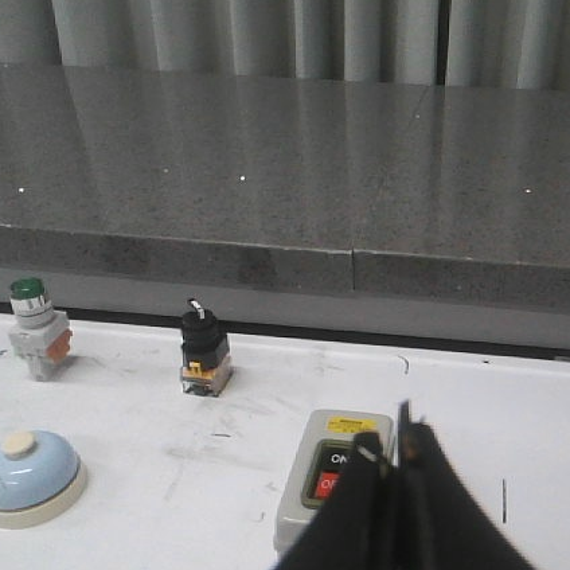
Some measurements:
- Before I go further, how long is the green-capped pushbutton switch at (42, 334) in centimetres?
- 6.9 cm
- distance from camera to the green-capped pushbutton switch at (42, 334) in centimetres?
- 51.8 cm
